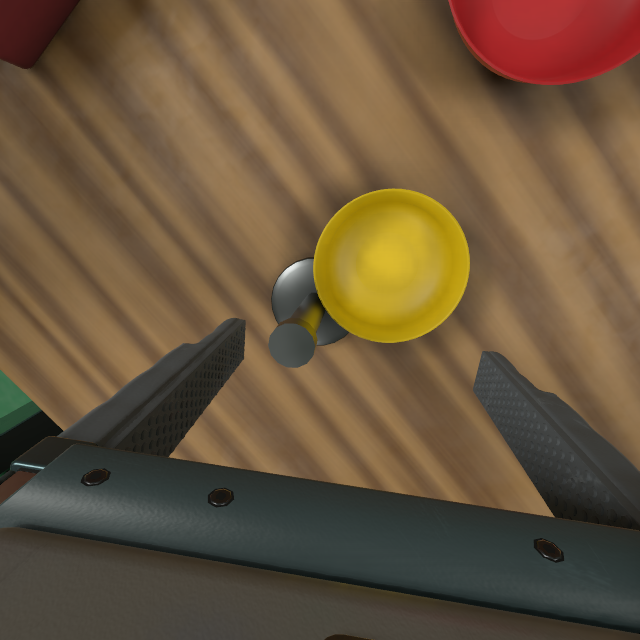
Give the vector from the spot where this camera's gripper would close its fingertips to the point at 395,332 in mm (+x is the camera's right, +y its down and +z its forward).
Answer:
(46, -8, 127)

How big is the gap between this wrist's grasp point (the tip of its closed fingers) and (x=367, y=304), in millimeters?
152

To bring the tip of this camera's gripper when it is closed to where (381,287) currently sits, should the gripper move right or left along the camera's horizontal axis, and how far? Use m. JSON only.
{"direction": "right", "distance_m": 0.037}

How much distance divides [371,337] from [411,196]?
0.12m

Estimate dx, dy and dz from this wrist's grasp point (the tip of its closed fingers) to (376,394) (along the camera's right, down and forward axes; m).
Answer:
(0.038, 0.059, 0.184)

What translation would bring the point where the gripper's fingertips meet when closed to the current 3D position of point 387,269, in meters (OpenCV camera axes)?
(0.041, -0.066, 0.140)

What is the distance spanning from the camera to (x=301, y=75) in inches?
12.47

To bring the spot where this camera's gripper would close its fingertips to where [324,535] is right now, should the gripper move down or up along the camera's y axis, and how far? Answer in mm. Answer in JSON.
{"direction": "down", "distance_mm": 17}

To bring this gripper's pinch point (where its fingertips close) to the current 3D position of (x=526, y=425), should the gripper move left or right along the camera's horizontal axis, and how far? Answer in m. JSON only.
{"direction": "right", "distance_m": 0.059}

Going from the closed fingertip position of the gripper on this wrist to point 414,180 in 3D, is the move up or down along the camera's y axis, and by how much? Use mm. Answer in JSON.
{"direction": "up", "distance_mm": 143}

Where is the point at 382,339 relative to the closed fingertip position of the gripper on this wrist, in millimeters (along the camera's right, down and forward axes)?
(33, -2, 120)

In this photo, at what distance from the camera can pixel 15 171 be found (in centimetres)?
37.0

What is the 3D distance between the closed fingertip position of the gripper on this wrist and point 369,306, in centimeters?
15.2

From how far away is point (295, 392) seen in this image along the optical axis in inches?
15.79

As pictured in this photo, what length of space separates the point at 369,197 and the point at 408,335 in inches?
4.77

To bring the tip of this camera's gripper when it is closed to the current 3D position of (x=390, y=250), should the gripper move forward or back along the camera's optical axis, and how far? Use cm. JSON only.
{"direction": "forward", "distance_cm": 13.5}

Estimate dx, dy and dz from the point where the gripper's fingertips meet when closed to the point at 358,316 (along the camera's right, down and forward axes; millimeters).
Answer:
(14, -23, 140)

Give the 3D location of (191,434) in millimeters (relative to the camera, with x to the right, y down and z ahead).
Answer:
(-150, 133, 433)

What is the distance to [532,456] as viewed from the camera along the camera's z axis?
0.447ft

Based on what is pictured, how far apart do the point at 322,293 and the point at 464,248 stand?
0.399 ft
